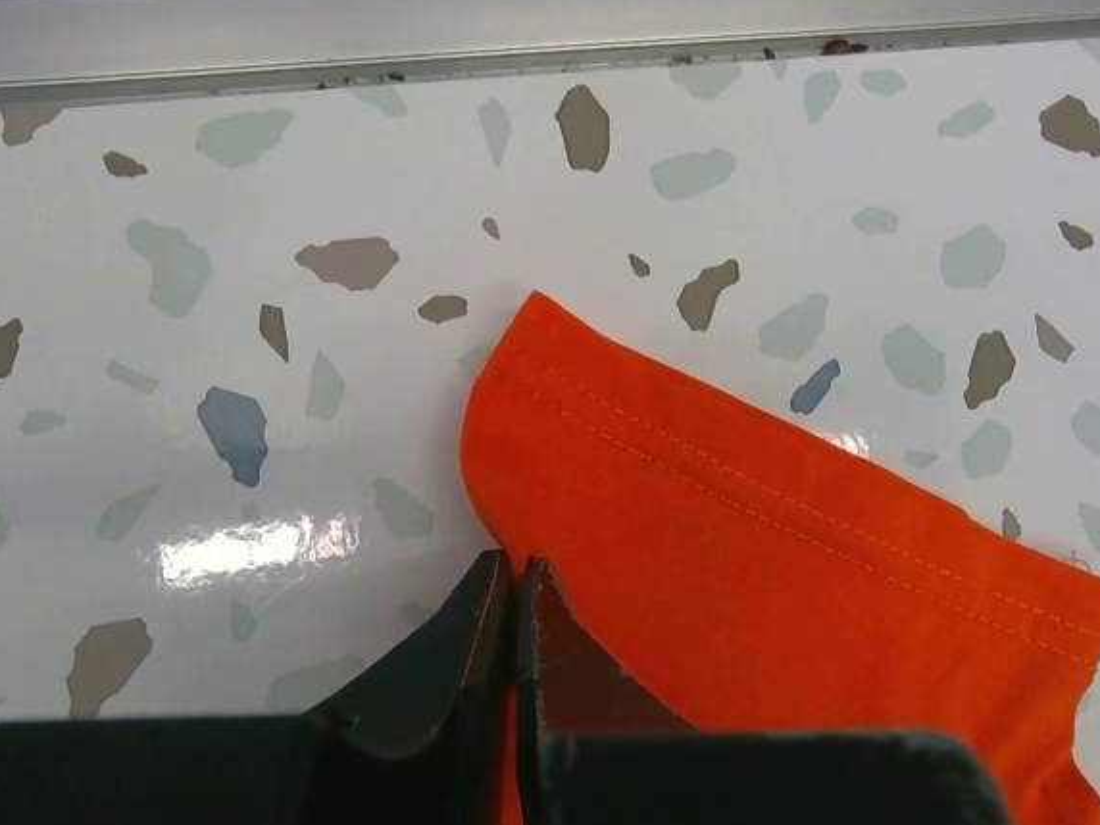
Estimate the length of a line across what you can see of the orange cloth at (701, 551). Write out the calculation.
Physical size ~ 15.8 cm
Endpoints: (464, 432), (1071, 739)
Size in pixels = sqrt((1071 - 464)**2 + (739 - 432)**2) = 680 px
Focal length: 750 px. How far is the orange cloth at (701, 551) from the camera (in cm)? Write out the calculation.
Distance = focal length * physical size / size in pixels = 750 * 15.8 / 680 = 17.4 cm
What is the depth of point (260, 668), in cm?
15.4
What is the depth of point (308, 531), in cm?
15.7
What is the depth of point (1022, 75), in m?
0.189
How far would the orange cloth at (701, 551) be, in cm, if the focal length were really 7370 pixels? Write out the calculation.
Distance = focal length * physical size / size in pixels = 7370 * 15.8 / 680 = 171.2 cm
